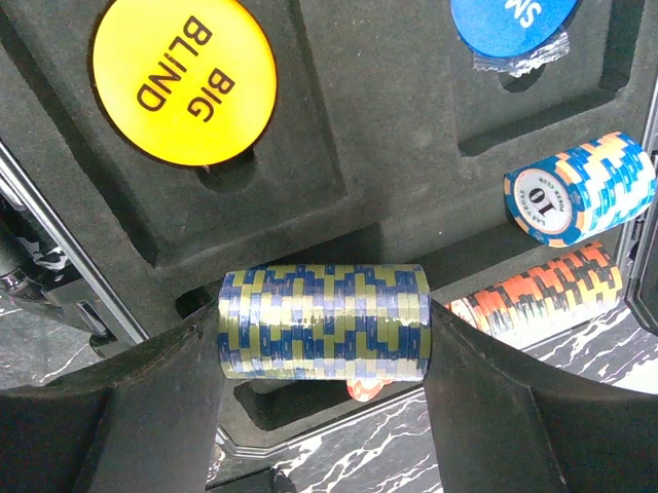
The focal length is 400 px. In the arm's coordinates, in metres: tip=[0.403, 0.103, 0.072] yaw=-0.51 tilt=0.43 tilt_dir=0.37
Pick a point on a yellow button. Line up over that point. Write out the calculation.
Yellow button: pixel (186, 69)
Spot straight below the gripper: (325, 304)
Gap right in the picture ≈ -0.036 m
Gap up in the picture ≈ 0.079 m
Picture right, in the arm's axes = (cos(yaw), sin(yaw)) = (cos(-0.51), sin(-0.51)) = (0.873, -0.488)
Picture up, in the arm's axes = (-sin(yaw), cos(yaw)) = (0.488, 0.873)
Move = gap right * picture right + gap up * picture up = -0.036 * (0.873, -0.488) + 0.079 * (0.488, 0.873) = (0.007, 0.087) m
Target = tip + move = (0.403, 0.103) + (0.007, 0.087) = (0.410, 0.190) m
Length of the move = sqrt(0.007^2 + 0.087^2) = 0.087 m
Lined up already (within 0.02 m)? 0.087 >= 0.02, so no
